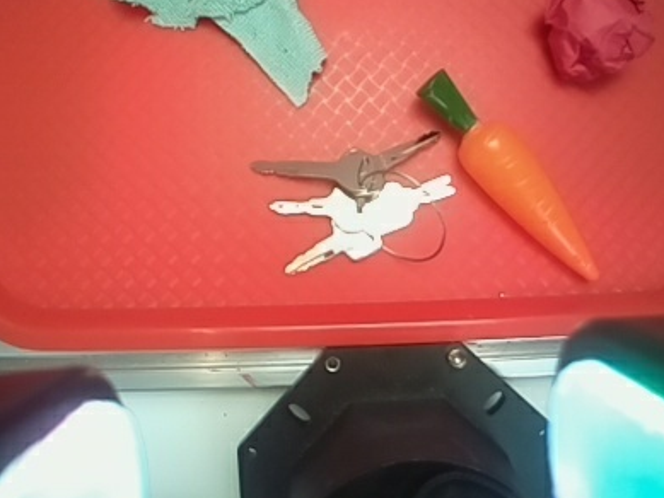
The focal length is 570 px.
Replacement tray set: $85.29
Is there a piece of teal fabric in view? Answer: Yes, there is.
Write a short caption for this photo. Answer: Assorted small items on a red tray
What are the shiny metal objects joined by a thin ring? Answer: They are a bunch of keys on a key ring.
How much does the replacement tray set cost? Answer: The replacement tray set costs $85.29.
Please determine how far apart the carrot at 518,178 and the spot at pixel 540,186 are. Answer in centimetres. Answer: 1.2 centimetres
